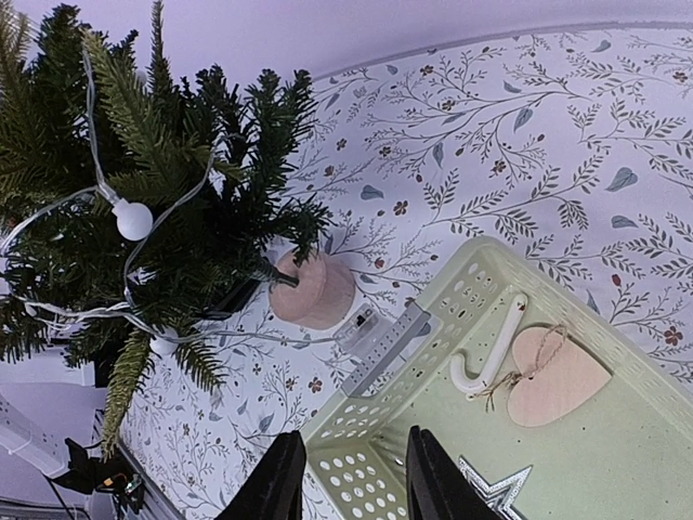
Seen in this image, does the silver star lie right or left of the gripper?
Right
hand right of the white curved ornament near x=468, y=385?
No
which way does the pale green basket near x=614, y=460 need to move to get to the silver star? left or right?
Left
Up or down in the image: which way must the white curved ornament move to reach the silver star?
Down
Which sideways direction is away from the wooden heart for the gripper, left or right?
Left
